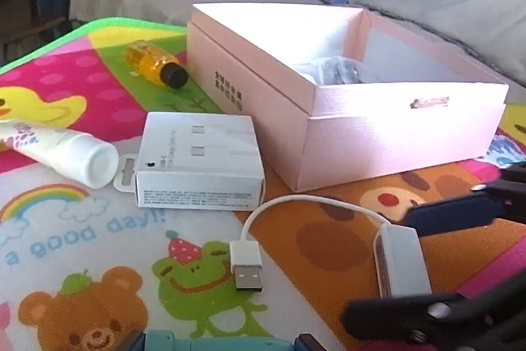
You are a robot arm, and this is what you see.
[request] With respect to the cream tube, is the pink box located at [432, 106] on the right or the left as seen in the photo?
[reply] Right
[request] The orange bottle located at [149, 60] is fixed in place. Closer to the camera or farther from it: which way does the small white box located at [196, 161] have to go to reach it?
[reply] Farther
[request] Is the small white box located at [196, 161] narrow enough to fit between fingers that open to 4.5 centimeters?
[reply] No
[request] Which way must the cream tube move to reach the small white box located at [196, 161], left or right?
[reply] Right
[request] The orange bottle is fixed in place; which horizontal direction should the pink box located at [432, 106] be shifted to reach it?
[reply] Left
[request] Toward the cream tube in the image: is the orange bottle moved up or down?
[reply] Down
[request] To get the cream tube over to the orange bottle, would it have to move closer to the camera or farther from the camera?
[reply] Farther
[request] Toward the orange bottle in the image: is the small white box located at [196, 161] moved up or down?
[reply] Up
